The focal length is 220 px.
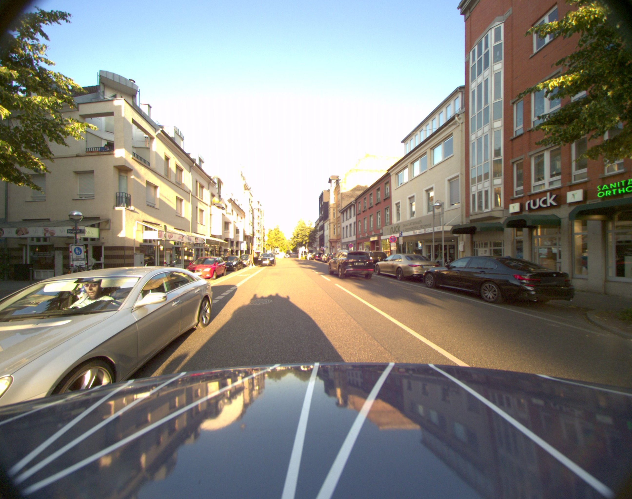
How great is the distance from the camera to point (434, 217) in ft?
44.0

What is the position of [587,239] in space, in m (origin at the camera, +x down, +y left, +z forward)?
(-0.42, -9.48, 7.77)

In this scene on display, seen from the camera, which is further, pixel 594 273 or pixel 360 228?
pixel 360 228

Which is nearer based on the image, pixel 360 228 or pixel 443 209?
pixel 443 209

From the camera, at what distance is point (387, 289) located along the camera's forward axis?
9736 millimetres

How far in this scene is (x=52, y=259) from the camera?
14.0 metres

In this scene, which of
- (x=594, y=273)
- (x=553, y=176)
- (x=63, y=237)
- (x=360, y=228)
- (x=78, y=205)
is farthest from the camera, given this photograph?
(x=360, y=228)

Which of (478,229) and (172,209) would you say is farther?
(172,209)

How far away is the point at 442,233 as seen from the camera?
1453 centimetres

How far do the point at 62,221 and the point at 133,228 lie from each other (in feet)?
13.3

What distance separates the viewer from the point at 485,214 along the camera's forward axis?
11469mm

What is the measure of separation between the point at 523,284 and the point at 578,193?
18.1ft

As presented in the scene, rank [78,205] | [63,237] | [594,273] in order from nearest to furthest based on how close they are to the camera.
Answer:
[594,273] → [63,237] → [78,205]

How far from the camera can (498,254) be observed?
43.0 ft

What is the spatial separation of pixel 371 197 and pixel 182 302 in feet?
91.5

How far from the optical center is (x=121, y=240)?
12.7m

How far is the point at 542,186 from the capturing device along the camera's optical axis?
30.7ft

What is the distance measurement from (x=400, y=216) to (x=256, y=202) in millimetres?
50064

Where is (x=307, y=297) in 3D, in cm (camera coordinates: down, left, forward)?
(163, 36, 800)

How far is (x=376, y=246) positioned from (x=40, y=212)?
3129 centimetres

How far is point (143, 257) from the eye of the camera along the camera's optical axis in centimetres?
1331

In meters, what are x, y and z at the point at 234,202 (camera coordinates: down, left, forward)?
(-8.39, 14.11, 37.69)

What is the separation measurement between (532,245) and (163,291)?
529 inches
